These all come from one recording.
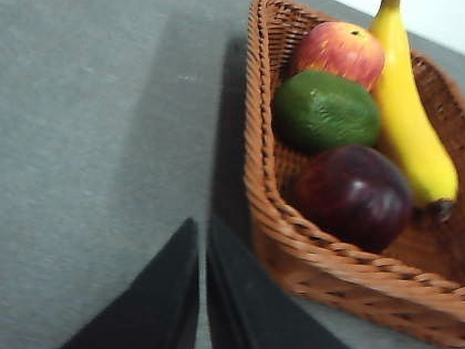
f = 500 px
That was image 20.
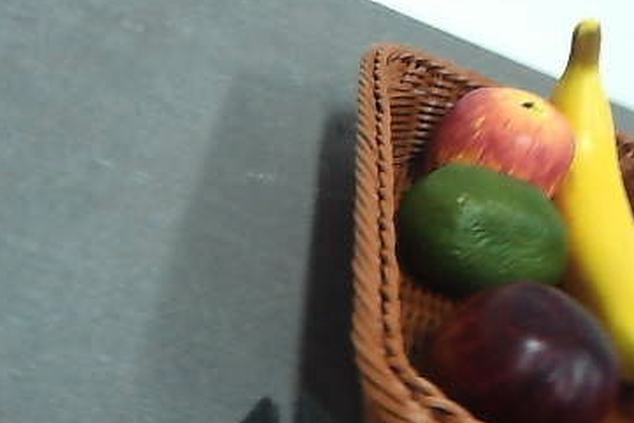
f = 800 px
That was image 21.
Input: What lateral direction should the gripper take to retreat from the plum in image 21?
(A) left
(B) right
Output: A
